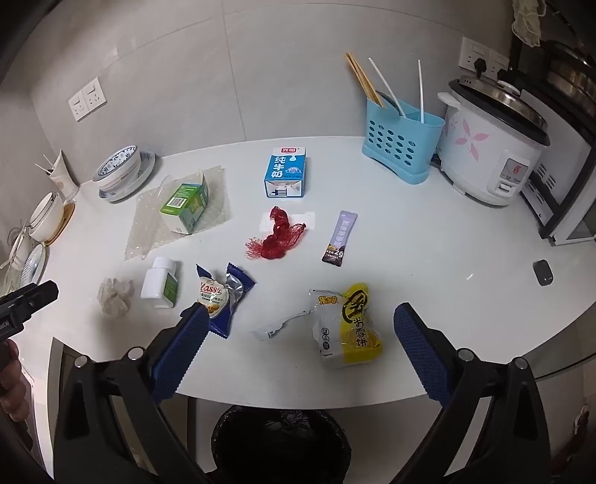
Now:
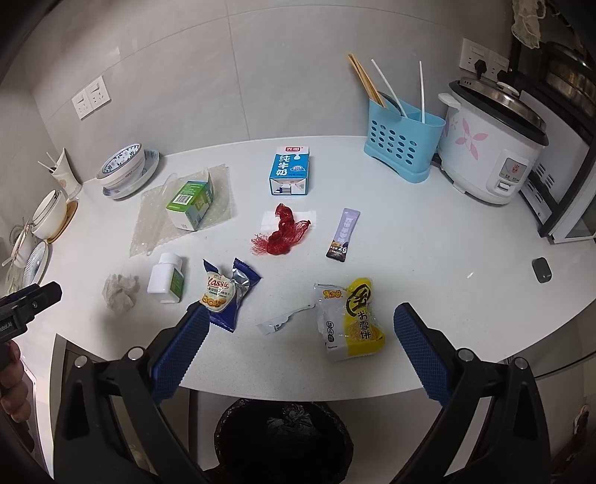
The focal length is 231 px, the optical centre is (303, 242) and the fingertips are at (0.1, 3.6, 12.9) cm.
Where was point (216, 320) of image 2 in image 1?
[210, 326]
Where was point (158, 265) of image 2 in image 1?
[152, 269]
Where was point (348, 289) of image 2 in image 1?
[344, 295]
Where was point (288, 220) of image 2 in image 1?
[283, 223]
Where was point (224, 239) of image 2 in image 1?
[219, 242]
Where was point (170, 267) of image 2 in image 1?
[164, 271]
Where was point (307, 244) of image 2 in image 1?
[302, 248]
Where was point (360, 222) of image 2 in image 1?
[357, 224]
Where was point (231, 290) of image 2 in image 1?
[224, 296]
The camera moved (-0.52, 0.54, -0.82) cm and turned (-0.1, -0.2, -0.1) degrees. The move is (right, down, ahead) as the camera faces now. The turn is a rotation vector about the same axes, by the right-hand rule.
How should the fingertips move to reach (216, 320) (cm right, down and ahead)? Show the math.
In image 1: (210, 326)
Lens distortion: too large to triangulate
Depth ≈ 26.2 cm
Right of the camera ≈ -10.9 cm
Down from the camera ≈ 9.7 cm
From the fingertips = (right, down, depth) − fingertips = (-10.9, 9.7, 26.2) − (0.1, 3.6, 12.9) = (-11.0, 6.1, 13.3) cm
Between the fingers? no
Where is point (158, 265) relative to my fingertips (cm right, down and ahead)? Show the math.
In image 1: (152, 269)
Lens distortion: too large to triangulate
Depth ≈ 28.7 cm
Right of the camera ≈ -21.2 cm
Down from the camera ≈ 3.3 cm
From the fingertips = (right, down, depth) − fingertips = (-21.2, 3.3, 28.7) − (0.1, 3.6, 12.9) = (-21.3, -0.3, 15.8) cm
Between the fingers? no
